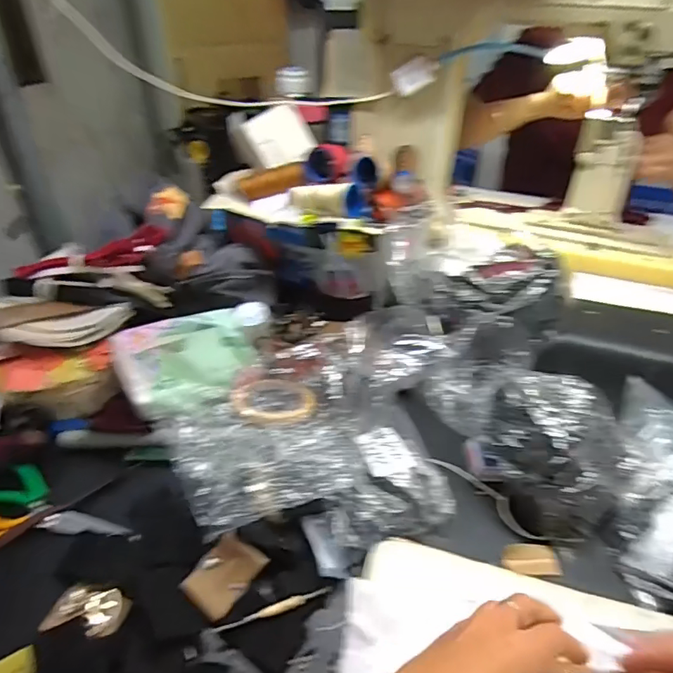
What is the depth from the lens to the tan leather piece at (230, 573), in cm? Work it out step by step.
Edge pixels: (251, 545), (198, 608)
Real size across the line of sight ≈ 6.9 cm
Apparent size = √((251 - 198)² + (608 - 545)²) = 82 px
Focal length ≈ 490 px
Distance = focal length × real size / apparent size = 490 × 6.9 / 82 = 41.2 cm
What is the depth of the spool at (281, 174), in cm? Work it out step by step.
Edge pixels: (241, 195), (332, 159)
Real size across the line of sight ≈ 13.8 cm
Apparent size = √((332 - 241)² + (195 - 159)²) = 98 px
Distance = focal length × real size / apparent size = 490 × 13.8 / 98 = 69.0 cm
